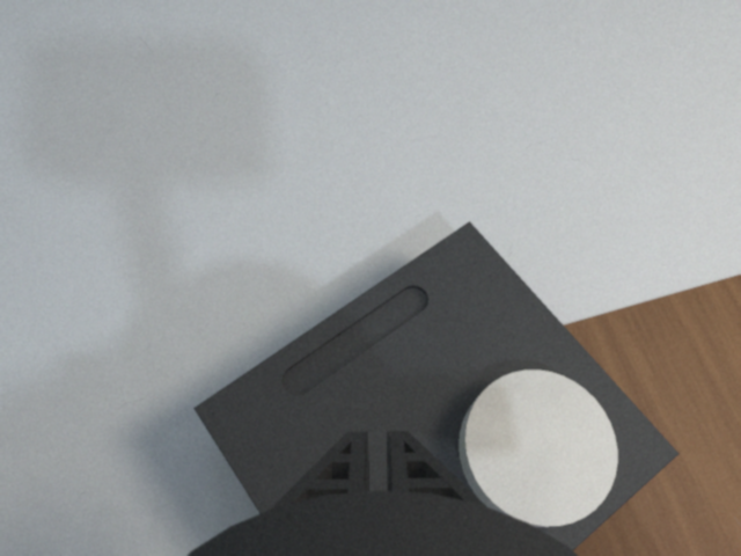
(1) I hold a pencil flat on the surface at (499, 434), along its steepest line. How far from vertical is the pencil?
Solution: 90°
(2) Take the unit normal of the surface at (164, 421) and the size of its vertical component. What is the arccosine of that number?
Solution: 0°
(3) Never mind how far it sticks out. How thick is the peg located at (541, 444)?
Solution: 5.5 centimeters
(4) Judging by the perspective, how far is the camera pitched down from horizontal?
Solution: 67°
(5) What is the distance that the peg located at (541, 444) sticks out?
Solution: 1.5 centimeters
